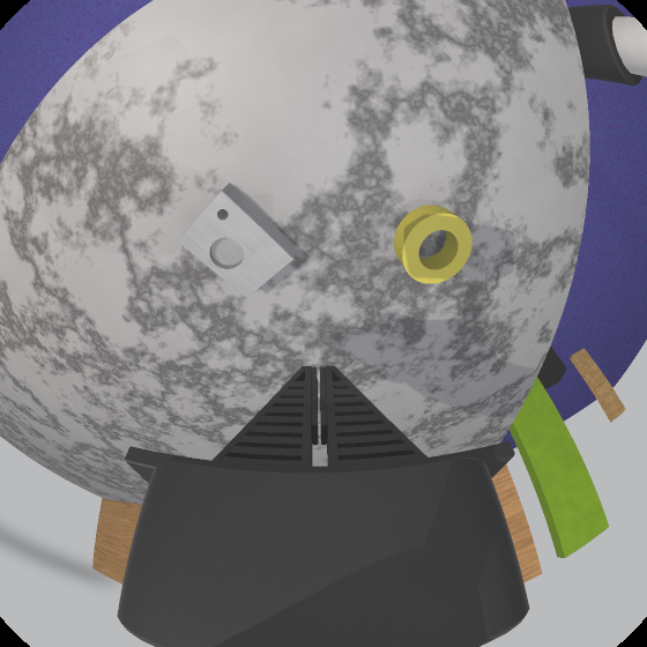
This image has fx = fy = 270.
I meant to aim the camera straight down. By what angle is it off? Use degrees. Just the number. 41
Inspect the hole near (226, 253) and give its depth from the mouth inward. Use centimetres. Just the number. 0.5
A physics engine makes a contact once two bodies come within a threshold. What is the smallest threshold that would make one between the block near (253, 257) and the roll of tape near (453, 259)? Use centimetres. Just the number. 7.3
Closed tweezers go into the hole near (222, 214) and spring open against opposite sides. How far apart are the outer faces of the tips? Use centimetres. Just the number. 0.7
